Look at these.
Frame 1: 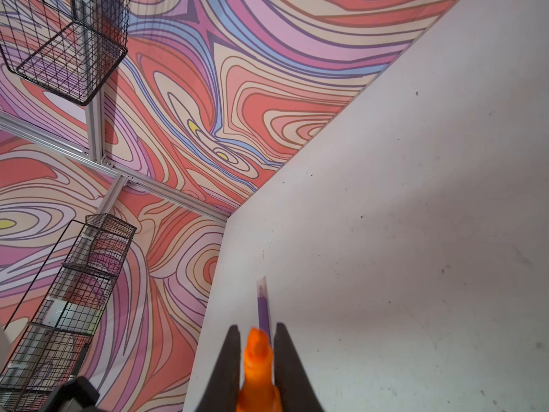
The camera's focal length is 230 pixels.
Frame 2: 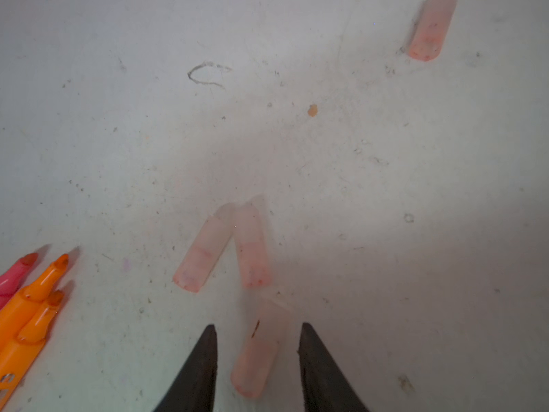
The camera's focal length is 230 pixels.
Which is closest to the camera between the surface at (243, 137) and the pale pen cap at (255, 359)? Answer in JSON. {"estimate": "pale pen cap at (255, 359)"}
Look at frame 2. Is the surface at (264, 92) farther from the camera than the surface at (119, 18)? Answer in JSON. {"estimate": false}
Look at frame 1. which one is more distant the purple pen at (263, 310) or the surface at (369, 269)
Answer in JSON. {"estimate": "purple pen at (263, 310)"}
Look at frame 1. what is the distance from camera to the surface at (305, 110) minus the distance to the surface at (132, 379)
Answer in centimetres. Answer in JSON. {"estimate_cm": -7.6}
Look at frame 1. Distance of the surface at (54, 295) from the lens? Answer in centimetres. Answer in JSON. {"estimate_cm": 50.9}
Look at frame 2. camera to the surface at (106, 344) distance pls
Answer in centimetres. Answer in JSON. {"estimate_cm": 11.7}
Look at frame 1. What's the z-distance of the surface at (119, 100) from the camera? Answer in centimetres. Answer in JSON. {"estimate_cm": 53.0}
